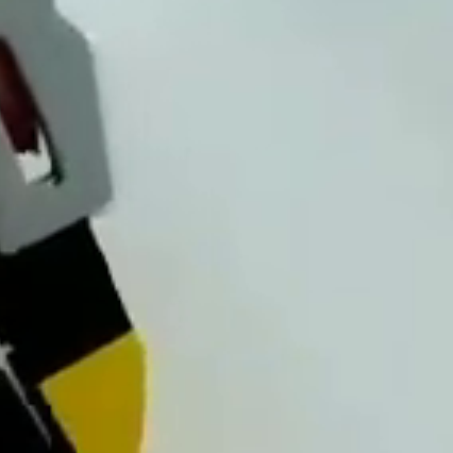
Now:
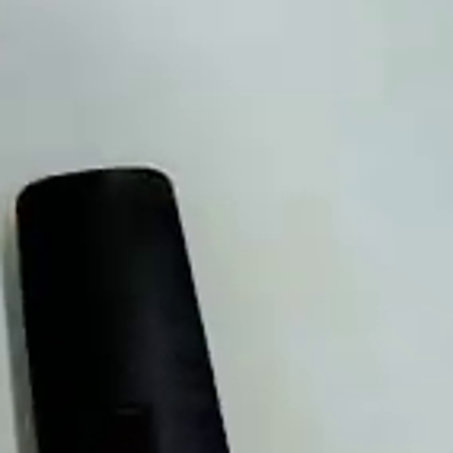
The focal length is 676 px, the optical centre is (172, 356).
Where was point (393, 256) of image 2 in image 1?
[336, 360]
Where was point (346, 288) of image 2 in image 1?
[295, 406]
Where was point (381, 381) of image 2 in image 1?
out of view
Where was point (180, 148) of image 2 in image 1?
hidden
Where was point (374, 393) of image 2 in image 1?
out of view
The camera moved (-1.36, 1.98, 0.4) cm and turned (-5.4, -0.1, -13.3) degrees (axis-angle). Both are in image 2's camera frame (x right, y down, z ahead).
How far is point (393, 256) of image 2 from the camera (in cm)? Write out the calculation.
In image 1: (336, 360)
Lens distortion: too large to triangulate
Estimated depth ≈ 16.1 cm
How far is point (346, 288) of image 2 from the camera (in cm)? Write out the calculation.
In image 1: (295, 406)
Lens distortion: small
With the camera's turn undone = (295, 406) rotated by (5.4, 0.1, 13.3) degrees = (288, 370)
Disparity in y = 370 - 288 = 82 px
Pixels from centre = 370 - 356 = 14 px
Depth = (focal length · move down - pixels from centre · move ahead) / disparity = (676 · 1.98 - 14 · 0.4) / 82 = (1338.48 - 5.6) / 82 = 1332.88 / 82 = 16.3 cm
